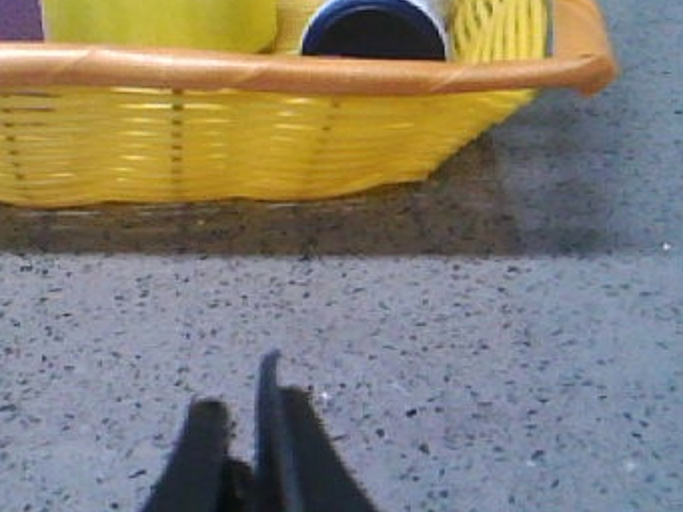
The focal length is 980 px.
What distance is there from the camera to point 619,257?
0.287 m

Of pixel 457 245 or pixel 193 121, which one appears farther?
pixel 457 245

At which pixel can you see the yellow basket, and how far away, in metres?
[199,147], 0.271 metres

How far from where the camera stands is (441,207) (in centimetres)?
30.9

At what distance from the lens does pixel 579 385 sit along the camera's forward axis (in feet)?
0.789

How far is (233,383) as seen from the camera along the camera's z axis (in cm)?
23.8

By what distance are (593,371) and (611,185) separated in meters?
0.094

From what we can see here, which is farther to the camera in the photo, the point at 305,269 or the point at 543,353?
the point at 305,269

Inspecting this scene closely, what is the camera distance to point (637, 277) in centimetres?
27.8

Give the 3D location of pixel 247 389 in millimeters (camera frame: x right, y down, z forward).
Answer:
(-23, 32, 236)

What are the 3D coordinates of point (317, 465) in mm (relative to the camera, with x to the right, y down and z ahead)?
(-2, 20, 96)

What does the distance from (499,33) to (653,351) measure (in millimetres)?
111

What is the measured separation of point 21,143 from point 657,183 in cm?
19.6

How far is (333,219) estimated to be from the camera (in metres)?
0.302

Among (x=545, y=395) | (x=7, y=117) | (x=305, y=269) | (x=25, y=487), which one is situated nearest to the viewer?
(x=25, y=487)

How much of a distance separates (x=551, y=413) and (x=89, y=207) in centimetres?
15.4

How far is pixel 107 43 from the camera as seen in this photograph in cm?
35.2

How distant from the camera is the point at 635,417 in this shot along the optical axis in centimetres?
23.3
